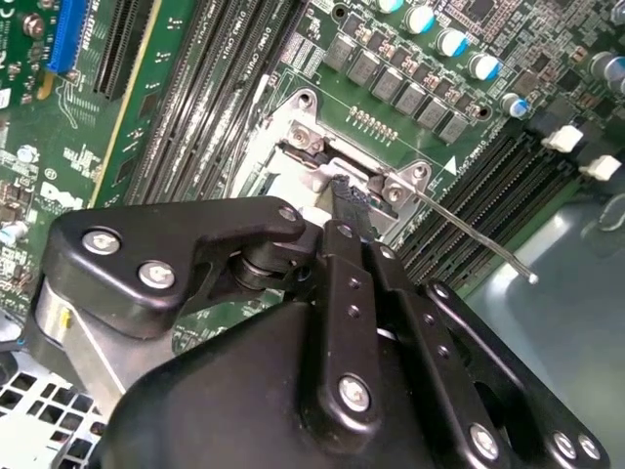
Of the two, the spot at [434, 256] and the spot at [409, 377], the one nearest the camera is the spot at [409, 377].
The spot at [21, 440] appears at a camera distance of 23.1cm.
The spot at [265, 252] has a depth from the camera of 10.7cm.
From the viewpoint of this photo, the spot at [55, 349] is 7.6cm away.
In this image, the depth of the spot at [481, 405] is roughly 7.3cm.
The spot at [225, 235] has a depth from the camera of 9.1cm.
